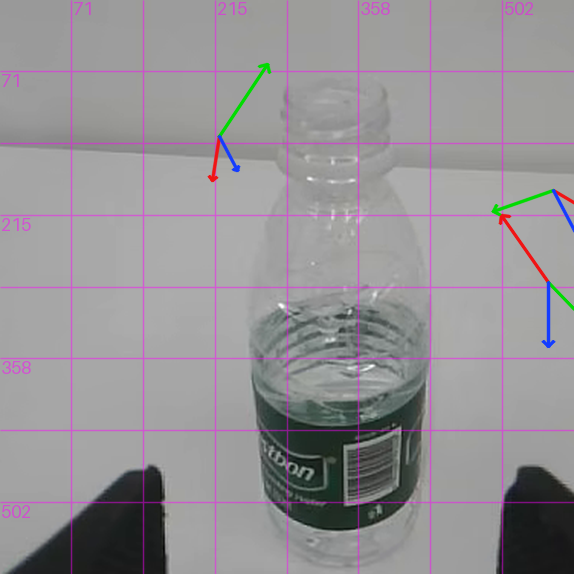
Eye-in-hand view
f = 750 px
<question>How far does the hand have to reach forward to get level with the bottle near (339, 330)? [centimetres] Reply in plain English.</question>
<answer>Roughly 11.1 cm ahead of the tips.</answer>
